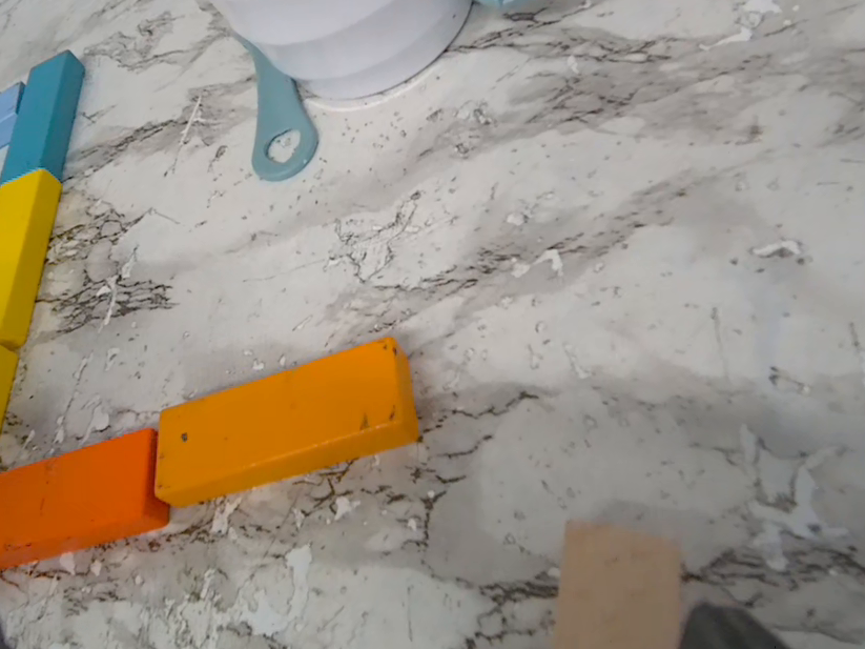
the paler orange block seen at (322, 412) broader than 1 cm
Yes.
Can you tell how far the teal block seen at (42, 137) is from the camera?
37.3 cm.
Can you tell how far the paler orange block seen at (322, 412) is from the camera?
21.7 cm.
